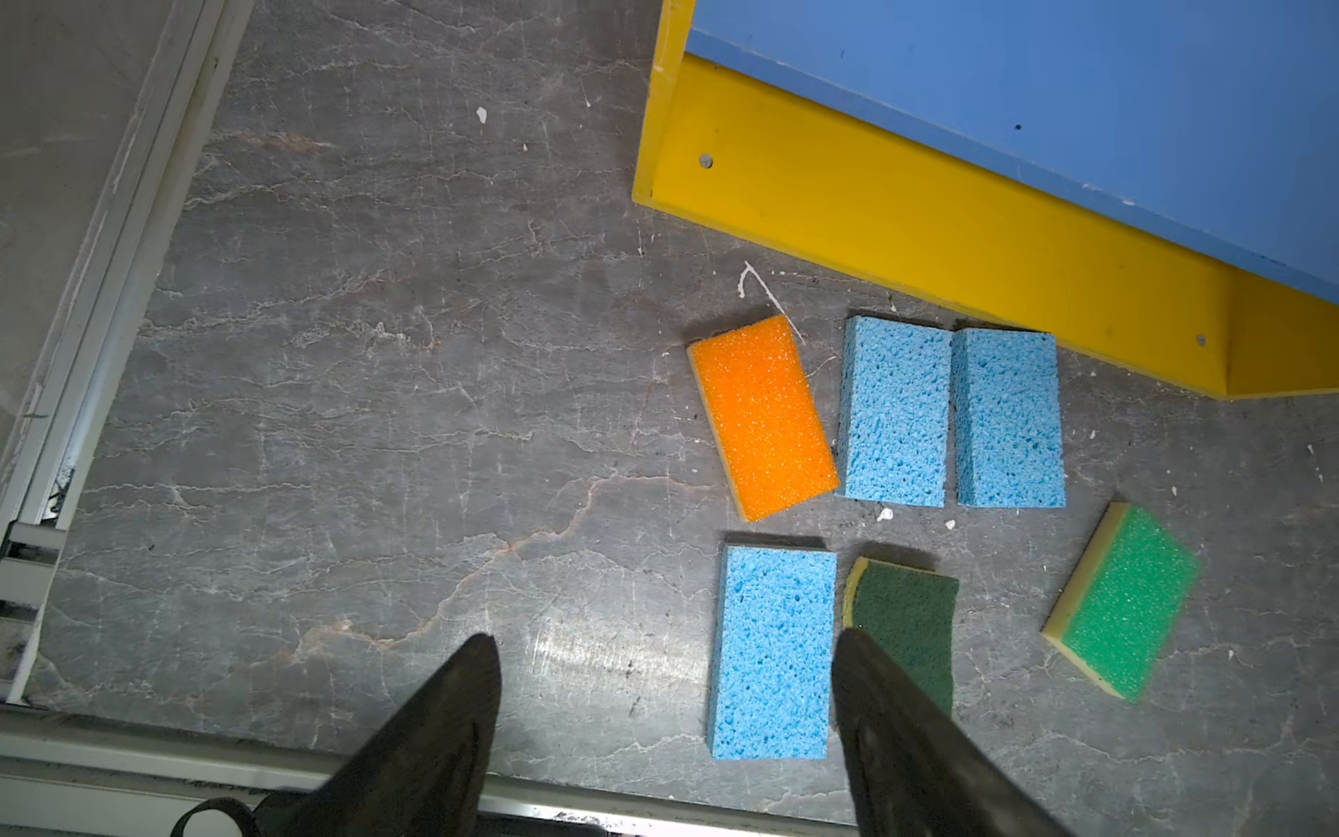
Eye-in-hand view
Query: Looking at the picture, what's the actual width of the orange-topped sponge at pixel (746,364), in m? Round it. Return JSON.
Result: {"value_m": 0.07}
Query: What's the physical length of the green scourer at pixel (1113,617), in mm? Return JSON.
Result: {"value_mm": 116}
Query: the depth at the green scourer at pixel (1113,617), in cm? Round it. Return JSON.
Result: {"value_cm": 33}
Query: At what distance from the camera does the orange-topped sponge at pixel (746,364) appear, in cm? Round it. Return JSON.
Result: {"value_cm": 31}
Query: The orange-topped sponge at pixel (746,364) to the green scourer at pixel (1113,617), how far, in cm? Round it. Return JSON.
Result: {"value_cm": 32}
